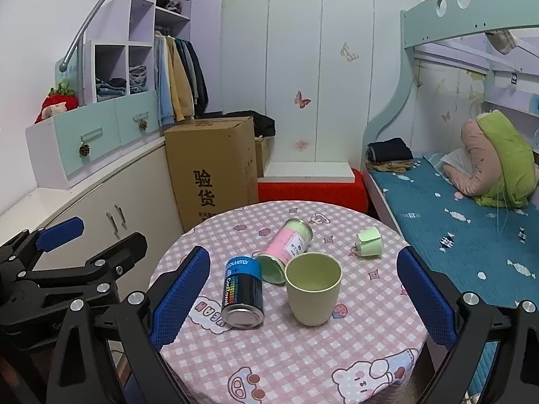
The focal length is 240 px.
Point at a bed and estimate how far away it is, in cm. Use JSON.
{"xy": [478, 226], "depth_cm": 100.8}
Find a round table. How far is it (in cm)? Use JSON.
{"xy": [303, 366], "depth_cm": 26.5}
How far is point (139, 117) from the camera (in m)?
1.045
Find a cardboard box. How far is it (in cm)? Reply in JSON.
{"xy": [214, 167], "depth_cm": 120.9}
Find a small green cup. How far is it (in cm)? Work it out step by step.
Pixel: (368, 242)
Endpoints: (368, 227), (369, 257)
Size in pixels = sqrt((369 - 368)**2 + (257 - 227)**2) = 30 px
Actual size ~ 6.3 cm
Depth = focal length * actual size / size in pixels = 240 * 6.3 / 30 = 50.4 cm
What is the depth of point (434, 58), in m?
1.539
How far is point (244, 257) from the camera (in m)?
0.396
